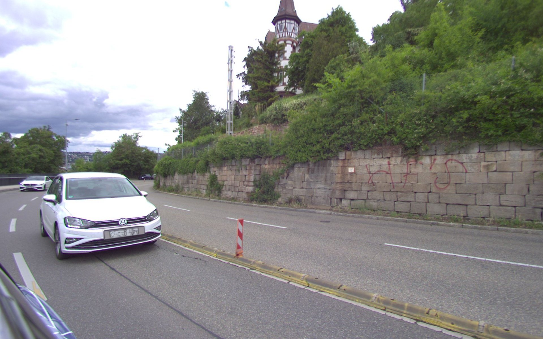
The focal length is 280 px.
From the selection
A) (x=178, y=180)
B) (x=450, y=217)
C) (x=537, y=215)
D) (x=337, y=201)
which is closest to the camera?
(x=537, y=215)

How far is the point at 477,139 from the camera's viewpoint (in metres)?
8.08

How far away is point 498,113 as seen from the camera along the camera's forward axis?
25.9 ft

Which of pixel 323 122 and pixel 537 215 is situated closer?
pixel 537 215

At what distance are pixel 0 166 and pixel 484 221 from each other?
165 ft

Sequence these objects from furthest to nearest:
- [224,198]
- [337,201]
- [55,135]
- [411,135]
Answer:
[55,135] > [224,198] > [337,201] > [411,135]

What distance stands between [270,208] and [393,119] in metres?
6.25

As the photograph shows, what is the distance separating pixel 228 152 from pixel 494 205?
12.2 meters

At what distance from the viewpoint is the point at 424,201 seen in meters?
8.86

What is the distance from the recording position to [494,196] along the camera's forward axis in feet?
25.5

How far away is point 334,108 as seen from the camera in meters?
11.1

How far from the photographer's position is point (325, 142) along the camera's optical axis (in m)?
11.5

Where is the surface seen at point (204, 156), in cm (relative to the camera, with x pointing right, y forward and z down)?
(-411, 1860, -79)

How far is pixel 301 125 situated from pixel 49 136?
5447cm

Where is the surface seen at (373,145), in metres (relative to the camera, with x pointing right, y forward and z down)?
(3.79, 10.04, -0.81)

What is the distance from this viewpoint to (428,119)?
29.9ft

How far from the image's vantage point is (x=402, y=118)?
367 inches

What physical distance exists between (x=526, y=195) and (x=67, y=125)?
58160mm

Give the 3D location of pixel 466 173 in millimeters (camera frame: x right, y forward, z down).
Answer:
(5761, 8175, 149)

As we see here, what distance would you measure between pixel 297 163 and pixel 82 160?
6959 centimetres

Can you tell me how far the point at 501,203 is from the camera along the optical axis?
25.2 ft

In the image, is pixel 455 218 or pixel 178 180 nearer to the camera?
pixel 455 218

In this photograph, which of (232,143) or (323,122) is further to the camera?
(232,143)
